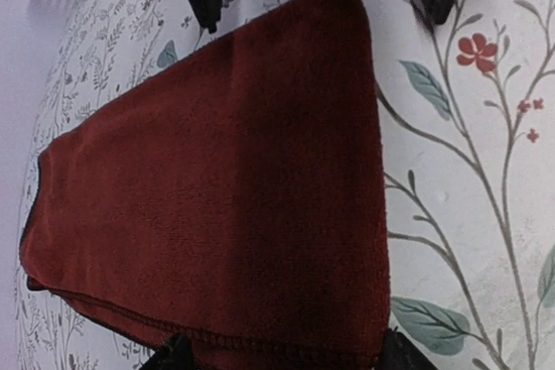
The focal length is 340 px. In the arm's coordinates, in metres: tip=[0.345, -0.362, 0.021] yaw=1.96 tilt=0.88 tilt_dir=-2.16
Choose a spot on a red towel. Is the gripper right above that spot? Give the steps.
Red towel: pixel (207, 211)
Going straight down, the gripper lands at: (305, 344)
Gap right in the image ≈ -0.047 m
Gap up in the image ≈ 0.047 m
Image right, in the arm's axes = (cos(yaw), sin(yaw)) = (cos(1.96), sin(1.96)) = (-0.379, 0.925)
Image up, in the arm's axes = (-sin(yaw), cos(yaw)) = (-0.925, -0.379)
Move = gap right · image right + gap up · image up = -0.047 · (-0.379, 0.925) + 0.047 · (-0.925, -0.379) = (-0.026, -0.061) m
Target = tip + move = (0.345, -0.362) + (-0.026, -0.061) = (0.319, -0.423) m
Distance to move = √((-0.026)² + (-0.061)²) = 0.066 m
Lined up (within 0.02 m)? 0.066 ≥ 0.02, so no
